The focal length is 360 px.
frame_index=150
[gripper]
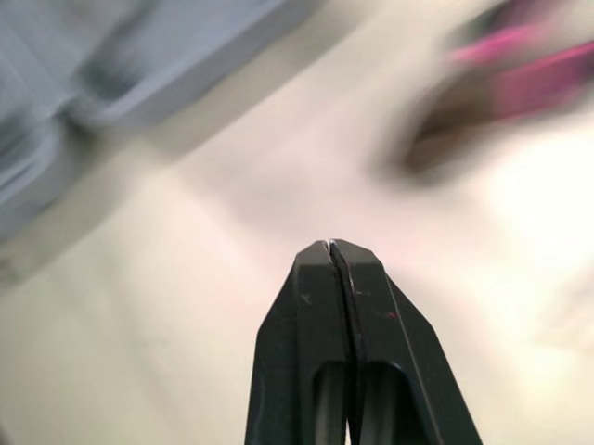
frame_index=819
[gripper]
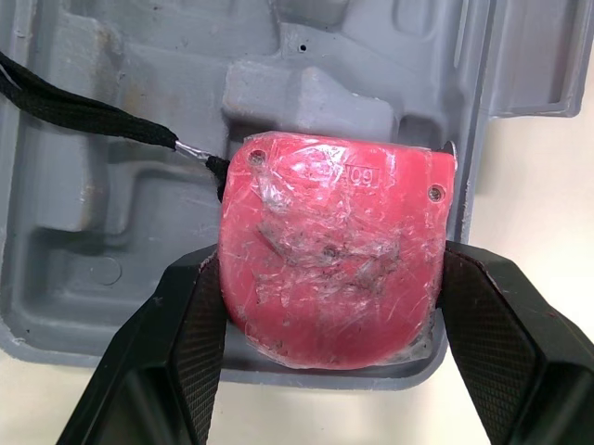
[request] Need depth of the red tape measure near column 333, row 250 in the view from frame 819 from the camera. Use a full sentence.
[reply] Seen from the camera, the red tape measure near column 333, row 250 in the view from frame 819 lies at a depth of 85 mm.
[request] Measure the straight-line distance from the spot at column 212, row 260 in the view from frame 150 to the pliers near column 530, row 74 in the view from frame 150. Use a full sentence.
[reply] The distance separating the spot at column 212, row 260 in the view from frame 150 and the pliers near column 530, row 74 in the view from frame 150 is roughly 131 mm.
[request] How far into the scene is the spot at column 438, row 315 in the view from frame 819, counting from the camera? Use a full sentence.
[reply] The distance from the camera to the spot at column 438, row 315 in the view from frame 819 is 100 mm.
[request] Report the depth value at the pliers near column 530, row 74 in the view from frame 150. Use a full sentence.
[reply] The z-distance from the camera to the pliers near column 530, row 74 in the view from frame 150 is 126 mm.
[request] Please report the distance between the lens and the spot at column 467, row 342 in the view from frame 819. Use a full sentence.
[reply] Seen from the camera, the spot at column 467, row 342 in the view from frame 819 lies at a depth of 80 mm.
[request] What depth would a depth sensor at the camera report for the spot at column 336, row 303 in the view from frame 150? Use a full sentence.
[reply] The spot at column 336, row 303 in the view from frame 150 sits 67 mm from the camera.
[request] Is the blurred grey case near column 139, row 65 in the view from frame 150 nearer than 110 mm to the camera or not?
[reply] nope
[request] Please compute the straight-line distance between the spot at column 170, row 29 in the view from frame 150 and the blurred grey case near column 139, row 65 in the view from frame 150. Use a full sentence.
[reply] The 3D distance between the spot at column 170, row 29 in the view from frame 150 and the blurred grey case near column 139, row 65 in the view from frame 150 comes to 21 mm.
